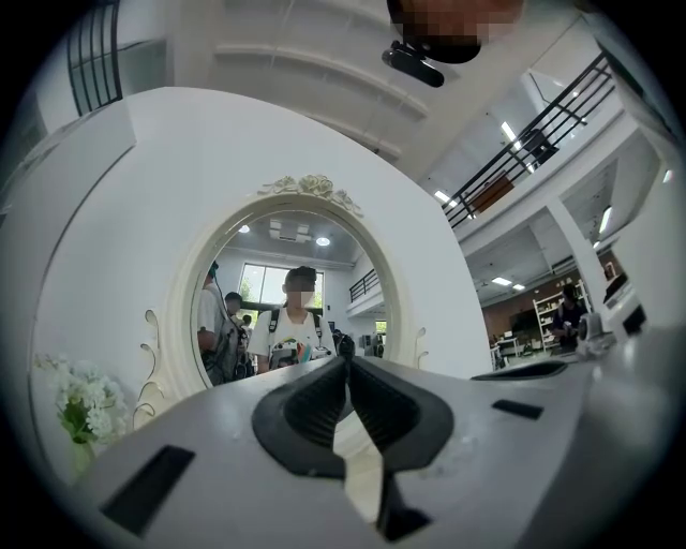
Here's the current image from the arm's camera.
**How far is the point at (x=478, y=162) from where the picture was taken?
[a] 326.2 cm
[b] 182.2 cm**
[a]

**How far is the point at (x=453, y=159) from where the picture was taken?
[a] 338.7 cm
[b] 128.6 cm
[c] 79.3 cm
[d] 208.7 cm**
[a]

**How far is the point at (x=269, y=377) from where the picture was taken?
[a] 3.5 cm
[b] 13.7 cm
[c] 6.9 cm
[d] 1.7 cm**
[c]

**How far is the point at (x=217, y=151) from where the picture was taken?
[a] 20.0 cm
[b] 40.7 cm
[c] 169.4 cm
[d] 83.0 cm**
[b]

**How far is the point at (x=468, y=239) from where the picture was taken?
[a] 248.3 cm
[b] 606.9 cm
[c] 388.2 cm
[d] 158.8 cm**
[a]

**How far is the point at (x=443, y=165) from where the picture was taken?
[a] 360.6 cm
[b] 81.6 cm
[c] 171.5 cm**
[a]

